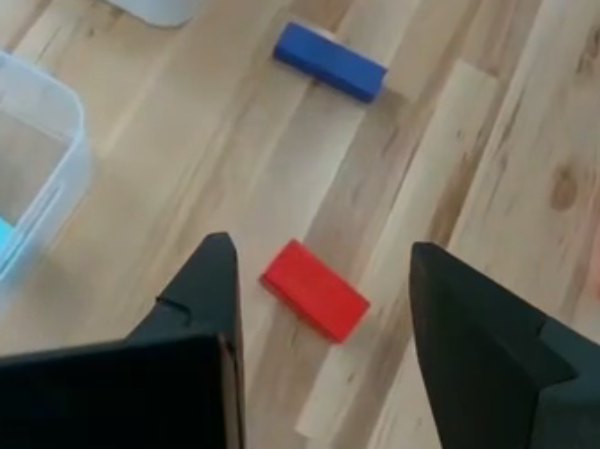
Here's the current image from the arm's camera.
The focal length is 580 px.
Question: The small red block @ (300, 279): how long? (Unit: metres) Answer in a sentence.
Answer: The estimate for the length of the small red block @ (300, 279) is 0.061 metres.

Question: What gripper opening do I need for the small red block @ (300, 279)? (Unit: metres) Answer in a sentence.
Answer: From the image, the width of the small red block @ (300, 279) is estimated at 0.031 metres.

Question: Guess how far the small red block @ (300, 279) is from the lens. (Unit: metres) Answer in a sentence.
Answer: Seen from the camera, the small red block @ (300, 279) lies at a depth of 0.339 metres.

